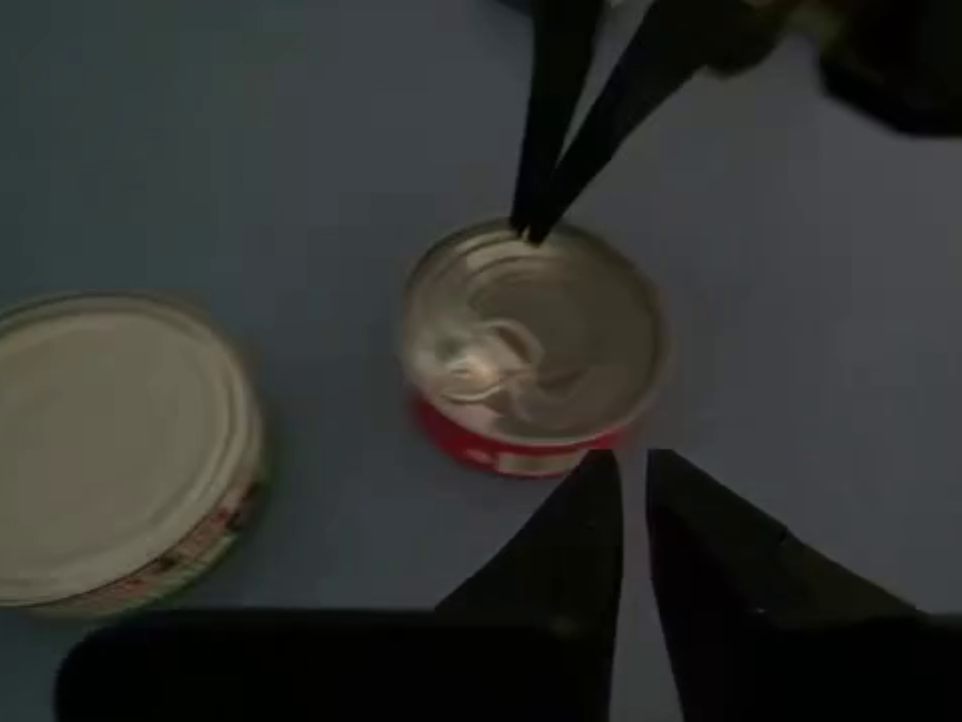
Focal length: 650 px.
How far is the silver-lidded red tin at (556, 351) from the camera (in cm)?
19.7
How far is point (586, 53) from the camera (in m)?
0.161
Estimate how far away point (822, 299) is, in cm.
27.3
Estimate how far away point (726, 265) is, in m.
0.273
